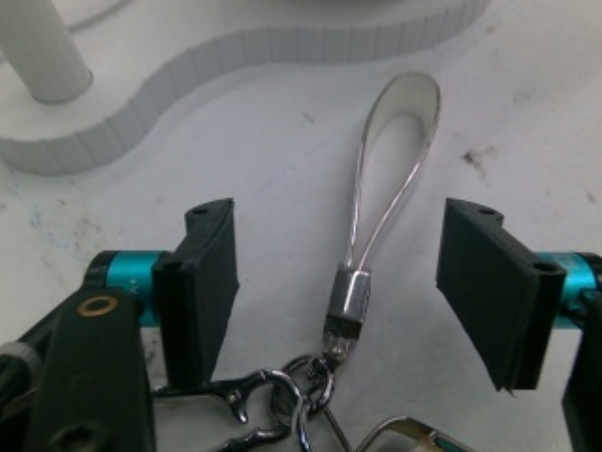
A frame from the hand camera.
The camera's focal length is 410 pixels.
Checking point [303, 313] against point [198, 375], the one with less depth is point [198, 375].
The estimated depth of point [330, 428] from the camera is 3.8 in.
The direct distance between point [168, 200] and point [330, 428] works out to 3.2 in.
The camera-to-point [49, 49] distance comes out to 4.8 in.
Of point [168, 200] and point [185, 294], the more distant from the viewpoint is point [168, 200].
